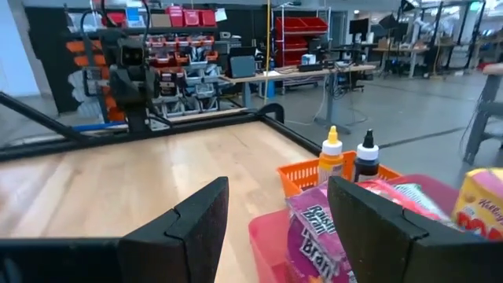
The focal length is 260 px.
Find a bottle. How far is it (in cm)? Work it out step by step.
Pixel: (331, 162)
Opposite edges: (320, 154), (342, 154)
Size in the image = 342 − 320 = 22 px
Real size ≈ 3.1 cm
Depth = focal length × real size ÷ size in the image = 260 × 3.1 ÷ 22 = 36.6 cm
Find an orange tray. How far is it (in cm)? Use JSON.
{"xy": [299, 173], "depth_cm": 40.6}
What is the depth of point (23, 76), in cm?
417.0
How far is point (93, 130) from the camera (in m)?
0.73
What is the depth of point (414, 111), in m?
3.71
